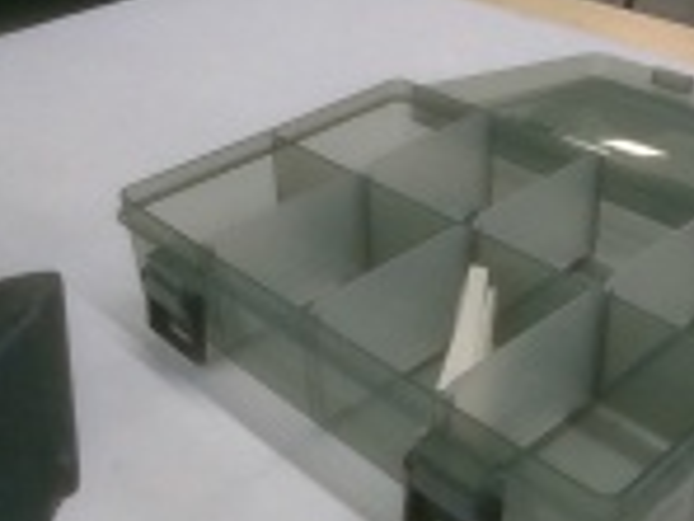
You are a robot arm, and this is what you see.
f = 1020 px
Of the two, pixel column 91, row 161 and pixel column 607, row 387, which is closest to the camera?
Pixel column 607, row 387.
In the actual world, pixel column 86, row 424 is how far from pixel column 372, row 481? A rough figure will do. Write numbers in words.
Eighty-seven millimetres.
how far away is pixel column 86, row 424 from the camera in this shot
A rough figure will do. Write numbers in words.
Two hundred ninety-eight millimetres.
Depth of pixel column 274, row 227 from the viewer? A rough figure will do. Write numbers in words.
Three hundred seventeen millimetres.
